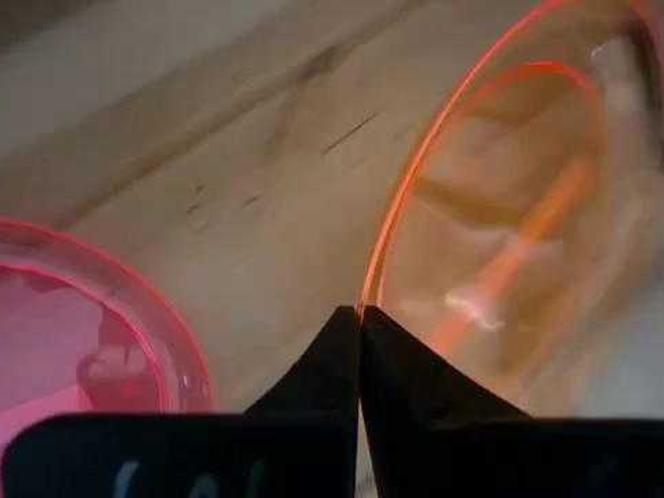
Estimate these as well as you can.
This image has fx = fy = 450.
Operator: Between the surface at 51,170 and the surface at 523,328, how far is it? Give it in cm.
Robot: 22.0
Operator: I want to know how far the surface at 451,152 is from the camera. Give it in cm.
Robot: 19.3
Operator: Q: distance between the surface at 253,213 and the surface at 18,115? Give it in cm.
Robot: 7.9
